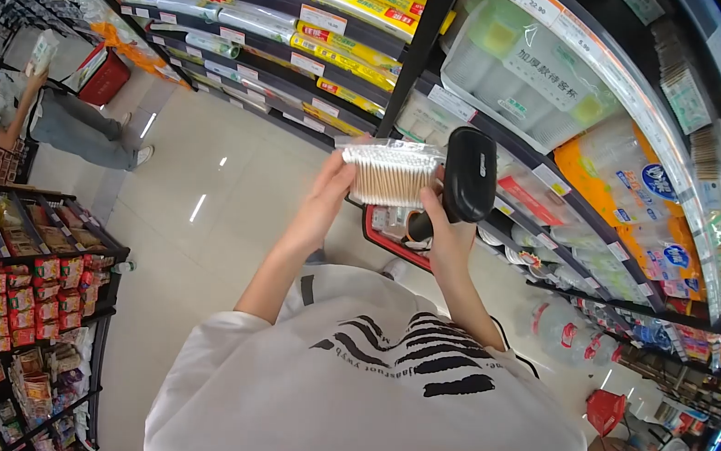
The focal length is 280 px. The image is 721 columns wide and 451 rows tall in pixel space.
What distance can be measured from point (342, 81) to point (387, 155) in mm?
441

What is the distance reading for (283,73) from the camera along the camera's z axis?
2.673ft

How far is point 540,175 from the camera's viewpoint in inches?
20.03

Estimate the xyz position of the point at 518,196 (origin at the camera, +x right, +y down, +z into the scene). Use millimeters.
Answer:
(446, -83, 704)

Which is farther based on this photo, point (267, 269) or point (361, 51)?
point (361, 51)

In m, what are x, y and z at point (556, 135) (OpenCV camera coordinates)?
(0.356, -0.162, 0.401)

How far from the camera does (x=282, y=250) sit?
0.317 metres

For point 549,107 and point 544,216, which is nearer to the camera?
point 549,107

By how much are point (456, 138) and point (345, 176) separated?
127 mm

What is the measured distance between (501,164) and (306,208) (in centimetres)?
51.0

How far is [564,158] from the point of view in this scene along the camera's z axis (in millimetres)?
438

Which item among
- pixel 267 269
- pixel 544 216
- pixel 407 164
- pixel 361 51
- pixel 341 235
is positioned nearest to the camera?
pixel 407 164

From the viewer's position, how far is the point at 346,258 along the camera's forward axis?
4.888ft

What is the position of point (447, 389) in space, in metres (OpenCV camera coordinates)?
(0.084, 0.155, 0.226)

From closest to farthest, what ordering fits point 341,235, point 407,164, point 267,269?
point 407,164
point 267,269
point 341,235

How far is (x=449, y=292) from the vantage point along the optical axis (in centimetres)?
33.5

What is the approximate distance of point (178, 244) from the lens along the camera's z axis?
4.336ft

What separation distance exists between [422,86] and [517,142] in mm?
217

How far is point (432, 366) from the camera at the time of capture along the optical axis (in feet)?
0.864

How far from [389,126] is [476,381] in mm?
614

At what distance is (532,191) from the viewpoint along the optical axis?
0.641 metres

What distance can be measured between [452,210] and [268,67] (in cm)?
84.3

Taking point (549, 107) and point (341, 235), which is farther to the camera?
point (341, 235)
